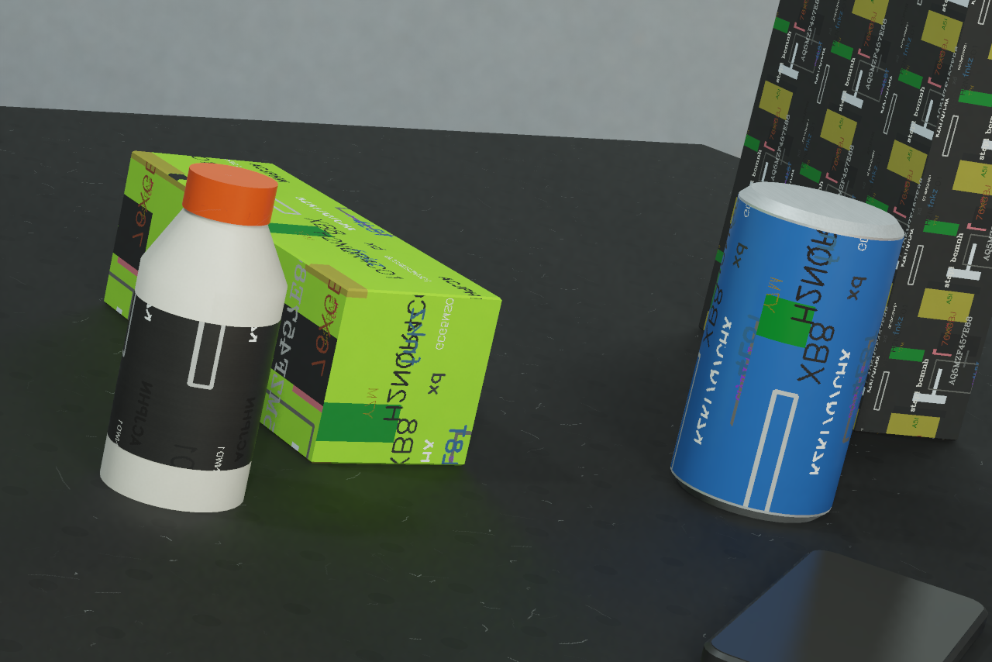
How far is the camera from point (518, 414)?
3.397 ft

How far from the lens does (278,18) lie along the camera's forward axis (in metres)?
3.950

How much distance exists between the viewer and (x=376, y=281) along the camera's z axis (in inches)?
36.00

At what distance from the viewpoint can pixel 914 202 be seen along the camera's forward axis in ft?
3.621

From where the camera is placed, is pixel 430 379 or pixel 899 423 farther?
pixel 899 423

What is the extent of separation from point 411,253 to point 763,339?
141mm

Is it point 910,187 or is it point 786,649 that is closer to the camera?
point 786,649

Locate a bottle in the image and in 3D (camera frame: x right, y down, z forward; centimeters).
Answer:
(198, 348), at (-9.8, 0.6, 81.7)

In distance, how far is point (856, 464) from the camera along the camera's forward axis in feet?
3.531

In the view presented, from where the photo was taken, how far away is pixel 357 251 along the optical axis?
0.955 m

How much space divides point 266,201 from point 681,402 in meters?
0.338

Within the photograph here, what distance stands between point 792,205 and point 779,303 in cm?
3.8

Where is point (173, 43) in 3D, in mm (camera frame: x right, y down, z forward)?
(-517, -461, 3985)

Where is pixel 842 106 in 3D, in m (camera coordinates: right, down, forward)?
(0.162, -0.105, 1.162)

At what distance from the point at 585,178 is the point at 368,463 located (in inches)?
27.47

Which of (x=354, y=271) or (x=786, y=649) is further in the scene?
(x=354, y=271)

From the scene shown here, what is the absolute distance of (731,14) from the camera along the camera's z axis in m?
3.837

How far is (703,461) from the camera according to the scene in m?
0.969
